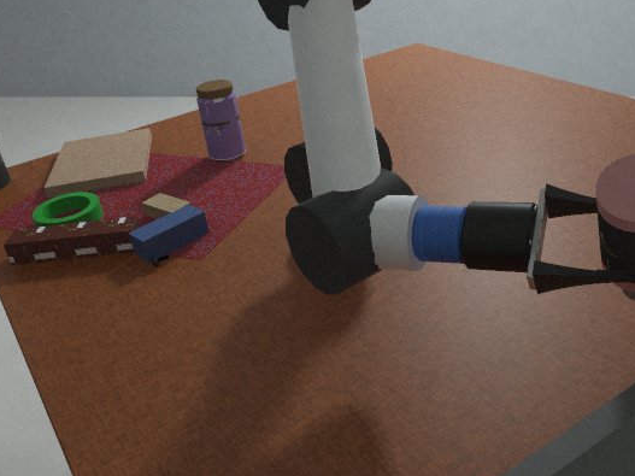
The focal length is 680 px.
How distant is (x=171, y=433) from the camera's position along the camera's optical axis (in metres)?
0.67

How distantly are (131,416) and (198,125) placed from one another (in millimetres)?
825

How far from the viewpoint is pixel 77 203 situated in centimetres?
112.3

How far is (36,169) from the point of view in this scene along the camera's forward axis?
1303 millimetres

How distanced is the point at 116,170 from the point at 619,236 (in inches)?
35.61

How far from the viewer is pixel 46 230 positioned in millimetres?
995

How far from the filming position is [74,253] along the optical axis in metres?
0.98

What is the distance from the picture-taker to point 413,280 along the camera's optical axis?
2.756 ft

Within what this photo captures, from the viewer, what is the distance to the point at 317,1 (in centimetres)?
72.2

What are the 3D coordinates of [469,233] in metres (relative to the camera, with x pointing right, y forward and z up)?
(0.137, 0.606, 0.004)

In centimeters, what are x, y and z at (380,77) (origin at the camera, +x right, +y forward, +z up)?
(14.2, 153.6, 36.2)

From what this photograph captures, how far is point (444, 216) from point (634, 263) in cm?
16.8

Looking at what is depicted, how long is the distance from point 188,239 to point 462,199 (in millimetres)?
406

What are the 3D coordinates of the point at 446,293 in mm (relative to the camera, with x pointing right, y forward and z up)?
(155, 808, -67)

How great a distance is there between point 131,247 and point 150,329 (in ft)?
0.65

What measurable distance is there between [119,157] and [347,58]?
2.198ft

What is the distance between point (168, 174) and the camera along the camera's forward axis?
1.21 m

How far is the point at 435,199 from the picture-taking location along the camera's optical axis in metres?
1.01
